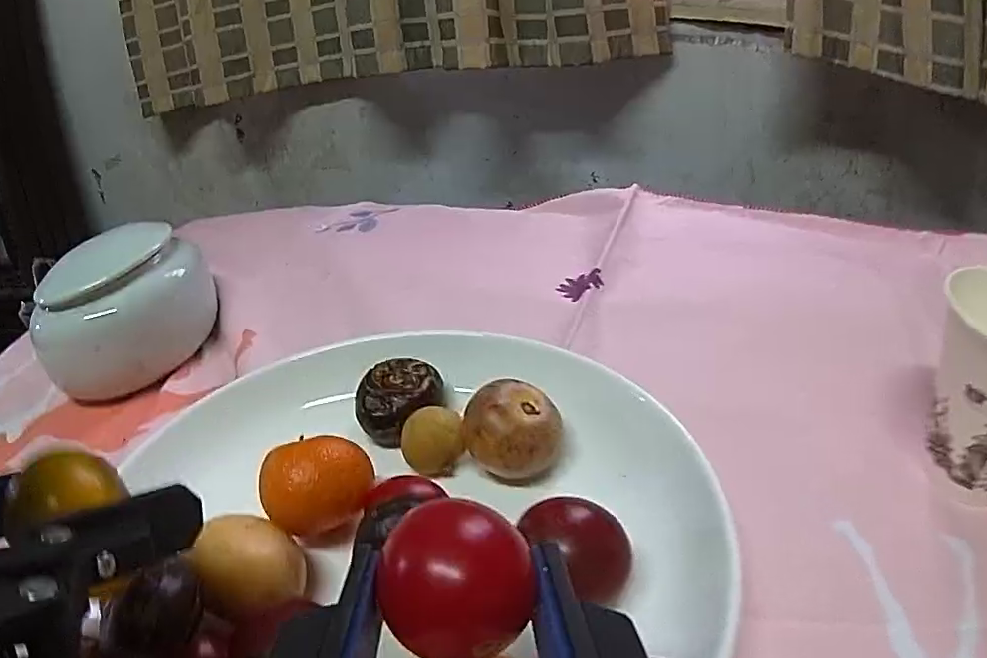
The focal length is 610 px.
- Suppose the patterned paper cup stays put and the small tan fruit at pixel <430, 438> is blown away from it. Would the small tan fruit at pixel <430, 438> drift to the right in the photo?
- No.
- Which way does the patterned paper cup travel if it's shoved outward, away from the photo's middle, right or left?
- Right.
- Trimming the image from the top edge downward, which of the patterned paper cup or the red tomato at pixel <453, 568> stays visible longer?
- The red tomato.
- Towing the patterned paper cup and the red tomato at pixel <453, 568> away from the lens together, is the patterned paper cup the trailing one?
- No.
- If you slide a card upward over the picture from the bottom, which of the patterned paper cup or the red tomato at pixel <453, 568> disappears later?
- The patterned paper cup.
